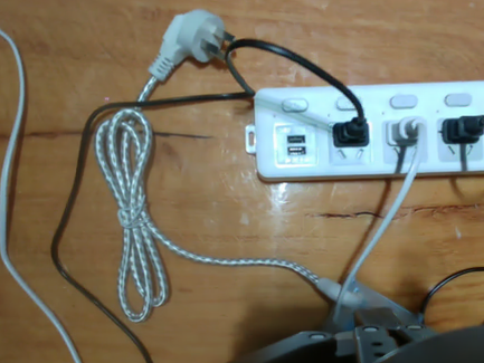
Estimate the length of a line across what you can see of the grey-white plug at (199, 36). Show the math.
Physical span ≈ 5.5 cm
Opposite edges: (159, 52), (224, 27)
Span in the image = √((224 − 159)² + (52 − 27)²) = 70 px
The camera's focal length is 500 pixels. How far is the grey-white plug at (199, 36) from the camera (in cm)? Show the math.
Distance from the camera = focal length × physical span / span in the image = 500 × 5.5 / 70 = 39.3 cm
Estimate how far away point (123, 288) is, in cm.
40.4
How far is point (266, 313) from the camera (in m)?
0.411
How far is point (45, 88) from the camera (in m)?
0.416
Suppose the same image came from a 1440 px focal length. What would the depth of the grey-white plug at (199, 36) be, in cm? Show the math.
Distance from the camera = focal length × physical span / span in the image = 1440 × 5.5 / 70 = 113.1 cm
